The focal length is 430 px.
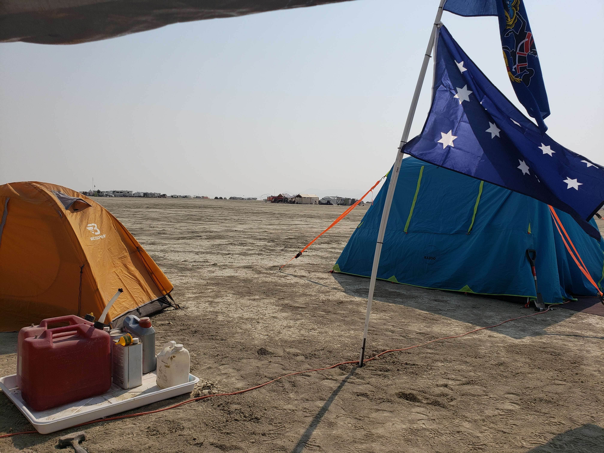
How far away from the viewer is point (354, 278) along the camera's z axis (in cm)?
946

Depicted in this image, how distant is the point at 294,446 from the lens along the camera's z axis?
3.11 metres

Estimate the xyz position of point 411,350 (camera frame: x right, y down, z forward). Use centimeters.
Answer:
(131, 149, 518)

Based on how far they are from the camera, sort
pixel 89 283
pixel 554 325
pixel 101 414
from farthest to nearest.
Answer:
pixel 554 325, pixel 89 283, pixel 101 414

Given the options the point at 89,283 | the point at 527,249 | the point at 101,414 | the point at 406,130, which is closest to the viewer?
the point at 101,414

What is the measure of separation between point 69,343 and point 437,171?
25.1ft

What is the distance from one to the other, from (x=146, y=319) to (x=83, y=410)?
0.93 m

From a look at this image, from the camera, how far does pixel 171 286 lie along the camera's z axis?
6523 mm

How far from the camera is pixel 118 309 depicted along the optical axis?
5.46 m

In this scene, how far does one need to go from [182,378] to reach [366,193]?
18.7 ft

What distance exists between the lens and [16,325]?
212 inches

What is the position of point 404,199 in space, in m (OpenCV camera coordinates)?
(2.23, -0.60, 9.38)

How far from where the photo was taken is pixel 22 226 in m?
5.50

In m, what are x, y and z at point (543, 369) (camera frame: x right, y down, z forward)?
(2.63, 1.55, 4.70)

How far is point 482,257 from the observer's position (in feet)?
26.5

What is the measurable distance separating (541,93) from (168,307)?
5.61 m

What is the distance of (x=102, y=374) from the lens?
12.1 feet

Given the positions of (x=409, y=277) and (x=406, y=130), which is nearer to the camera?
(x=406, y=130)

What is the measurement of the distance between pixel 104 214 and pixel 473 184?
673 centimetres

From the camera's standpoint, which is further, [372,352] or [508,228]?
[508,228]

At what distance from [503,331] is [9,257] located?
6660 millimetres

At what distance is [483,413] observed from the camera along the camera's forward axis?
3.68 metres
